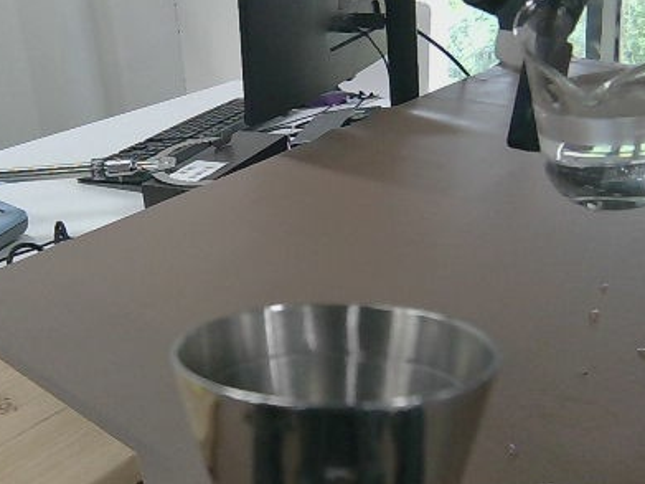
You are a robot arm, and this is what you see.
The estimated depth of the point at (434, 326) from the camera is 0.17 m.
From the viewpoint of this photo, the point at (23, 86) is 2.65 m away.
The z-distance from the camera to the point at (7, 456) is 0.38 m.
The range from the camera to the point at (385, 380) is 0.16 m.
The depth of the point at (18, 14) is 2.58 m.
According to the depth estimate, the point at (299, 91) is 0.95 m from the camera.
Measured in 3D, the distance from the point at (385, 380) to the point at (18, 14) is 2.77 m.
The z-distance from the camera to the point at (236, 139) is 1.06 m.
